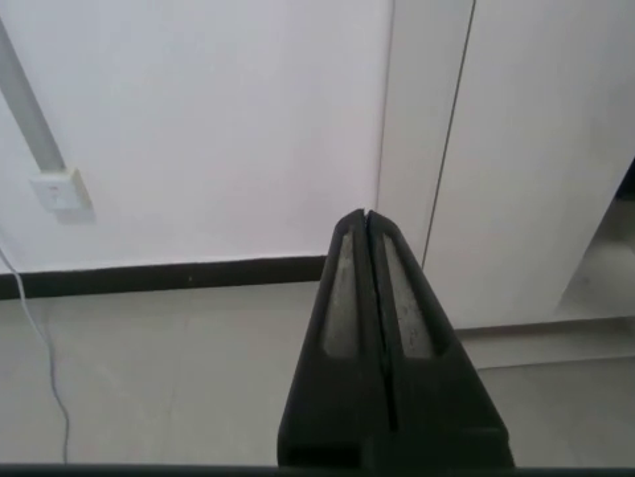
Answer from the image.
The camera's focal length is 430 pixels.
Depth-wise, point <180, 278> or point <572, 20>: which comes first? Answer in JSON.
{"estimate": "point <572, 20>"}
Depth of point <564, 167> from the viewer, in cm? Roughly is fine. Answer in JSON.
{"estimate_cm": 49}
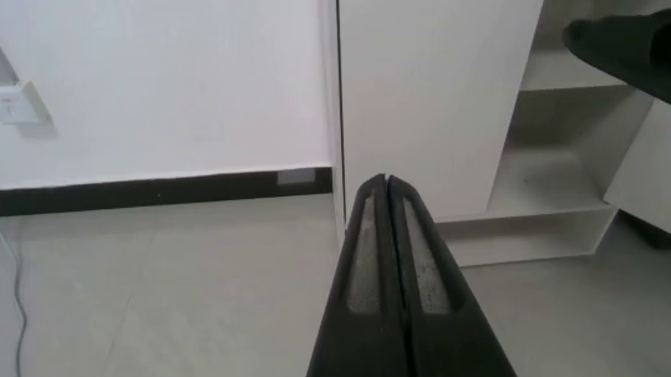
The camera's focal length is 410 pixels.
Depth-wise, point <51, 204> or point <16, 82>: which comes first? Answer in JSON.
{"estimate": "point <16, 82>"}
Depth of point <87, 229> from the viewer, in cm? Roughly is fine. Answer in JSON.
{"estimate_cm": 83}
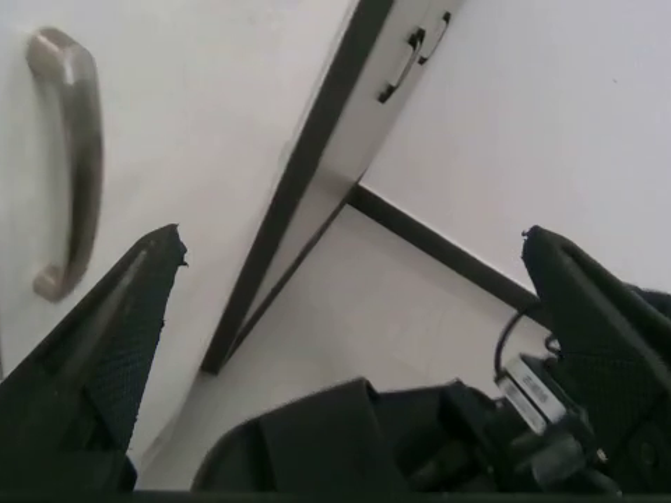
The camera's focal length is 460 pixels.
Depth-wise, point <575, 125> or point <434, 282>: which comes first? Answer in JSON.
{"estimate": "point <575, 125>"}
Depth of point <624, 229> from the viewer, in cm? Roughly is fine. Answer in JSON.
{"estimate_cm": 106}
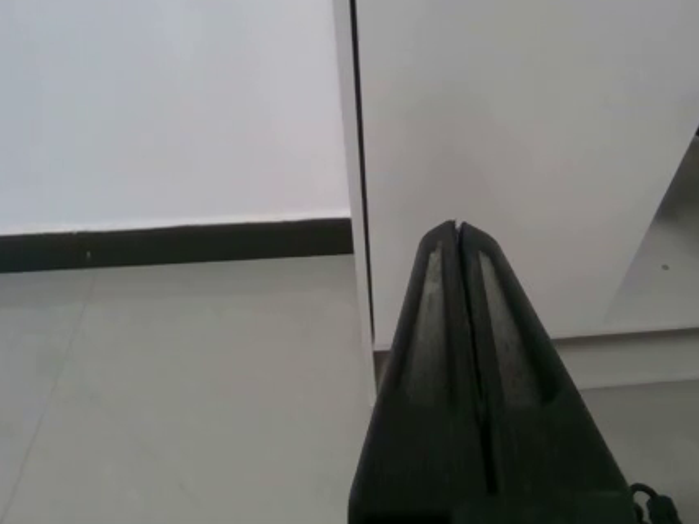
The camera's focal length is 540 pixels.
Depth-wise, point <288, 22> or point <35, 351>: which comes first? Answer in JSON.
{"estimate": "point <288, 22>"}
Depth of point <308, 392> from the viewer, in cm? Roughly is fine. Answer in JSON.
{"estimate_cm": 63}
